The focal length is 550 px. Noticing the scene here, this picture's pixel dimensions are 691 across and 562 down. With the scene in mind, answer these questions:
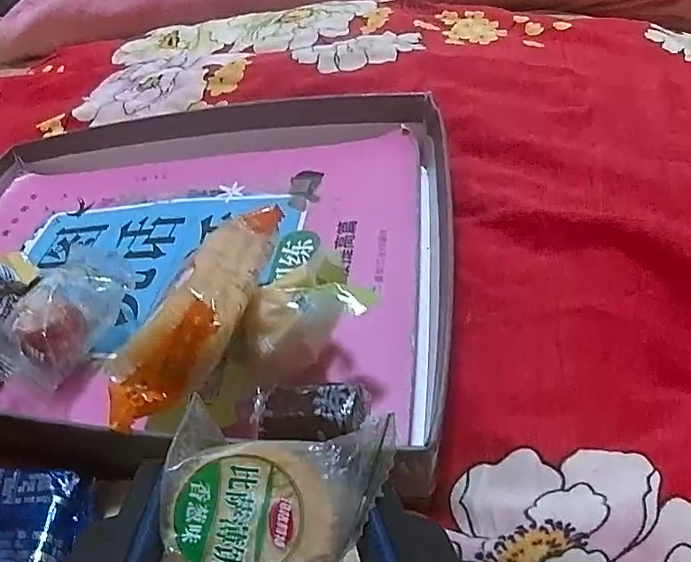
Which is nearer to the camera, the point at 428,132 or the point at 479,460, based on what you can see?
the point at 479,460

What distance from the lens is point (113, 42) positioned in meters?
0.603

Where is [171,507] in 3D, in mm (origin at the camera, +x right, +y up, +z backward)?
(-33, -44, -96)

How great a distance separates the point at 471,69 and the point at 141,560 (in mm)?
359

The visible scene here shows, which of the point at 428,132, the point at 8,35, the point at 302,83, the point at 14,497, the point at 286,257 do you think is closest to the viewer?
the point at 14,497

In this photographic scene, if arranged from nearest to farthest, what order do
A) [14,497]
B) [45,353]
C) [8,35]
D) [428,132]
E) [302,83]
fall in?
[14,497] → [45,353] → [428,132] → [302,83] → [8,35]

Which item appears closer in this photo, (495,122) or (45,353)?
(45,353)

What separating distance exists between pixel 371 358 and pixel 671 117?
264mm

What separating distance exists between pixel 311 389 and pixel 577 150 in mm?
207

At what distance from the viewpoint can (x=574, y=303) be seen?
0.662 feet

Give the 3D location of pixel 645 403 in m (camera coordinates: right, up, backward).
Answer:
(0.109, -0.040, -0.171)

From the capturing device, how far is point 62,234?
0.292m

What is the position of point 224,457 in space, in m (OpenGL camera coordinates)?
(-0.024, -0.035, -0.102)

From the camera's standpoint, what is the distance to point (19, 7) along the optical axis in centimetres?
76.9

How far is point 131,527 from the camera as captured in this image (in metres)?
0.084

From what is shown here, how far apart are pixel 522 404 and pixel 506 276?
0.207ft

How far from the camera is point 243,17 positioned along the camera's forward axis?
57.2 centimetres

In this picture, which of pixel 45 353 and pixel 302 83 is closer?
pixel 45 353

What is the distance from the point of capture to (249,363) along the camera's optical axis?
17.9 centimetres

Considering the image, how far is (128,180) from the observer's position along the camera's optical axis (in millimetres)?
325

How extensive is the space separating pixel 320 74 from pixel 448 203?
0.709 feet

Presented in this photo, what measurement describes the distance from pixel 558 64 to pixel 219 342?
347 mm

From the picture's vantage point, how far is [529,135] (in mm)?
287
